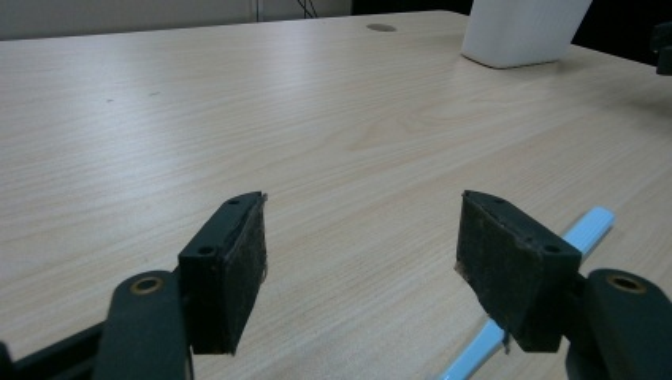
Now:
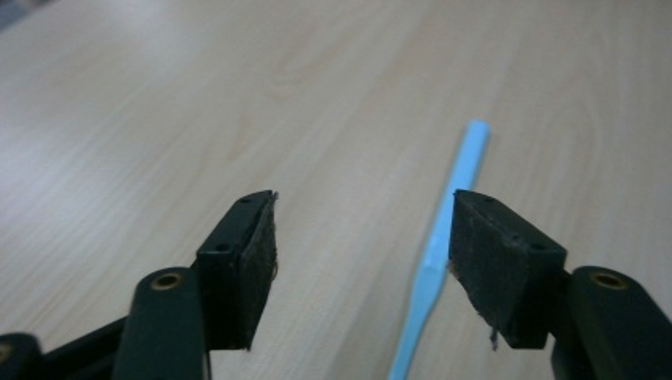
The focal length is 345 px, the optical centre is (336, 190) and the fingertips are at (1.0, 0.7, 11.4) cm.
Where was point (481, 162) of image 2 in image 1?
[594, 246]
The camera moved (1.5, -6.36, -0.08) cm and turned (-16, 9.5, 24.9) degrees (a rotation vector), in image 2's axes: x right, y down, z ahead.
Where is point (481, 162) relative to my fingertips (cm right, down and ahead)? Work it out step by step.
Match in image 1: (594, 246)
Lens distortion: small
Corrected for the turn = (594, 246) rotated by (16, -9.5, -24.9) degrees = (502, 56)
Disparity in y = 56 - 162 = -106 px
Pixels from centre = 56 - 190 = -134 px
Depth = (focal length × move down - pixels from centre × move ahead) / disparity = (345 × (-6.36) - (-134) × (-0.08)) / (-106) = (-2194.2 - 10.72) / (-106) = -2204.92 / (-106) = 20.8 cm
Right of the camera = (x - centre x) × depth / focal length = (481 - 336) × 20.8 / 345 = 8.7 cm
Down from the camera = (y - centre y) × depth / focal length = (162 - 190) × 20.8 / 345 = -1.7 cm
From the fingertips = (right, down, depth) - fingertips = (8.7, -1.7, 20.8) - (1.0, 0.7, 11.4) = (7.7, -2.4, 9.4) cm
Would closing now pinch that exact spot? no
